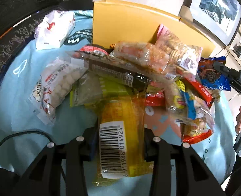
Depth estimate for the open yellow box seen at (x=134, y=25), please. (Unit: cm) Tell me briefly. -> Close to 15.6 cm.
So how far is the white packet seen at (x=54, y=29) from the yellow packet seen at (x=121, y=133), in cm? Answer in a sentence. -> That's roughly 30.9 cm.
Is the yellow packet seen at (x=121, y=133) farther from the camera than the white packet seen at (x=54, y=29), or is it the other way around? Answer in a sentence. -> It would be the white packet.
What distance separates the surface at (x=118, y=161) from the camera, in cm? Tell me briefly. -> Maybe 7.6 cm.
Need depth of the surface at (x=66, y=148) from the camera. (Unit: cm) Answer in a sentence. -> The depth is 7.0 cm.
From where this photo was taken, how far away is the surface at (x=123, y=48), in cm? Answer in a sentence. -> I'd say 13.7 cm.
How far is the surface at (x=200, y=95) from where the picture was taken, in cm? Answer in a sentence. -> The surface at (x=200, y=95) sits about 15.2 cm away.
